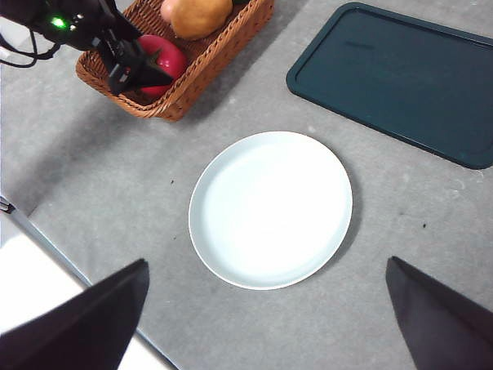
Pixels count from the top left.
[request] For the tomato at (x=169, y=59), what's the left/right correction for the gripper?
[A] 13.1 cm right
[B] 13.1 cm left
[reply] B
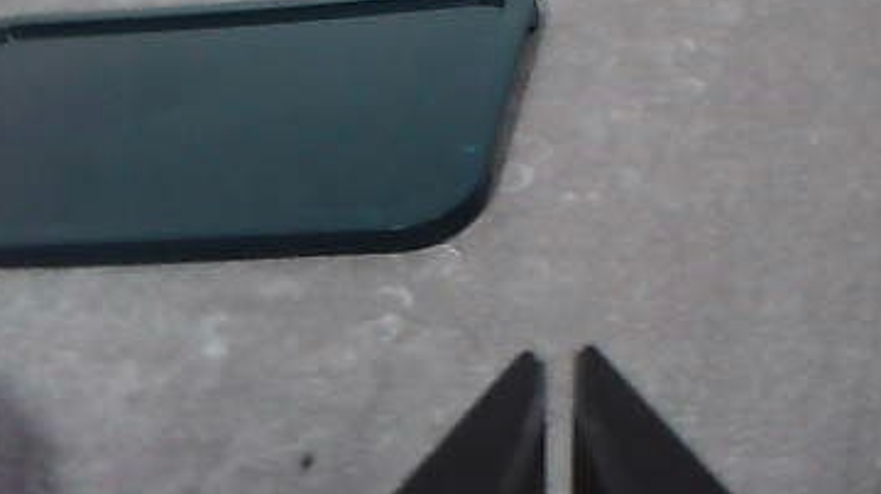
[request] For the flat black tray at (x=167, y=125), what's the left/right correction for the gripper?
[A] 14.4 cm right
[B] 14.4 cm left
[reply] B
